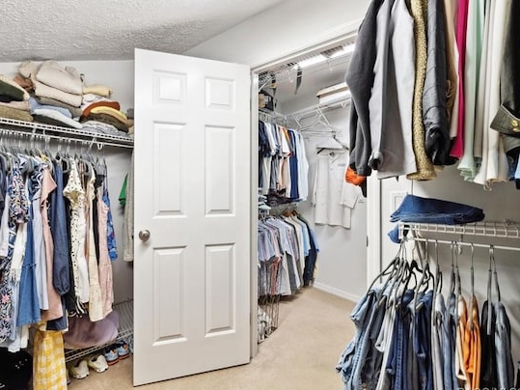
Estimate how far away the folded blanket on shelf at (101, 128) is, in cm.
193.6
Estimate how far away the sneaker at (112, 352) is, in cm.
199.8
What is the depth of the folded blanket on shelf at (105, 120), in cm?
198.9
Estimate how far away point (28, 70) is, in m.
1.784
